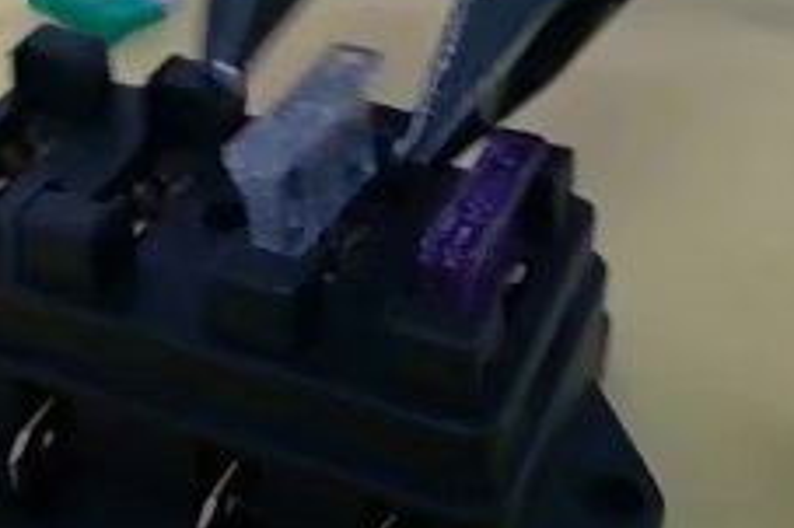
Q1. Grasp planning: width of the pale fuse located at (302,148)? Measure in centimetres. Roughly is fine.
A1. about 1 cm

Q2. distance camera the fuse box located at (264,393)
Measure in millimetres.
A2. about 118 mm

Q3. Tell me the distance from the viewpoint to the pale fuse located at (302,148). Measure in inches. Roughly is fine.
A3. about 5 in

